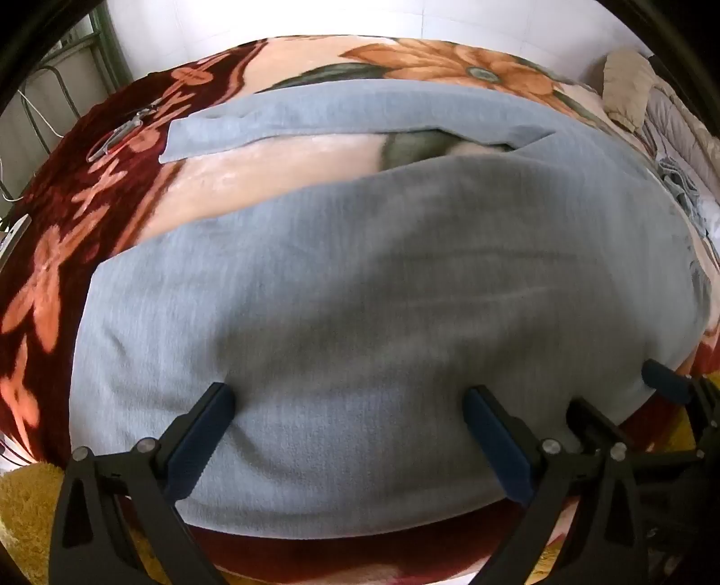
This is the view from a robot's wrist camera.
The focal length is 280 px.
<question>Compute the depth of the point at (536, 443) in camera coordinates. I need it in metres.</question>
<answer>Close to 0.062 m.</answer>
<question>How far off is the point at (184, 213) from whoever took this picture? I need it in metres.</question>
<answer>Looks like 0.145 m.</answer>
<question>Work out whether the point at (382, 189) or the point at (171, 374) is the more distant one.</question>
<answer>Farther: the point at (382, 189)</answer>
